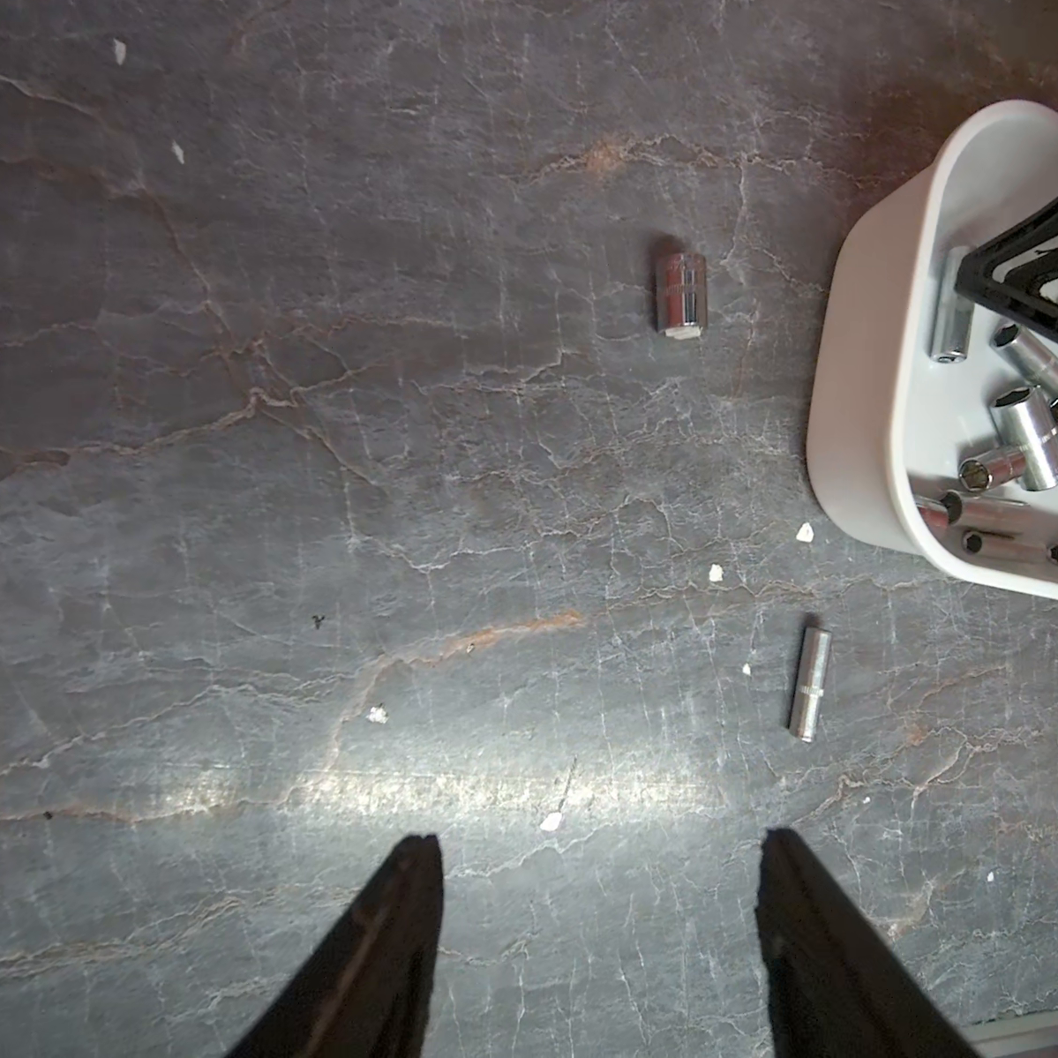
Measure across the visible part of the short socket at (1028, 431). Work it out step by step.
Physical size ≈ 5.0 cm
Edges: (1010, 390), (1054, 486)
Apparent size = √((1054 - 1010)² + (486 - 390)²) = 106 px
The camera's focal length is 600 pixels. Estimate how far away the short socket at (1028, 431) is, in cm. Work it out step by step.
Depth = focal length · physical size / apparent size = 600 · 5.0 / 106 = 28.3 cm
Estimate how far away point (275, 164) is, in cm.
19.4
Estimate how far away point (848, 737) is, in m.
0.284
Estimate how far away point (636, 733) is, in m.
0.247
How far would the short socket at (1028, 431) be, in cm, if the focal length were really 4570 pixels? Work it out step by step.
Depth = focal length · physical size / apparent size = 4570 · 5.0 / 106 = 215.6 cm
